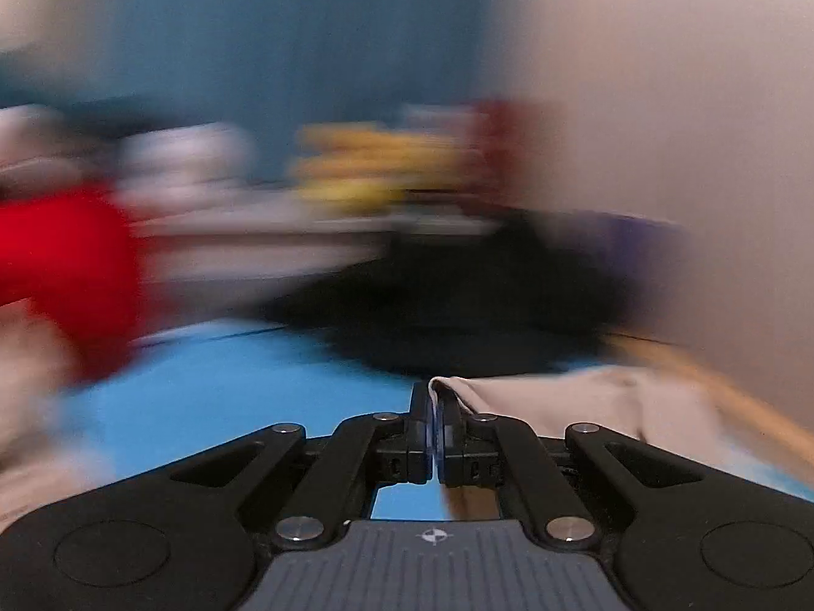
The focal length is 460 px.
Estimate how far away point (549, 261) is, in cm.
73.6
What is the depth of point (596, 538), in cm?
5.5
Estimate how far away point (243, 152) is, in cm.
154.5
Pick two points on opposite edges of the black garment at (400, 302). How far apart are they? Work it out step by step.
Real size ~ 64.9 cm
Edge pixels: (260, 313), (626, 285)
Size in pixels = sqrt((626 - 260)**2 + (313 - 285)**2) = 367 px
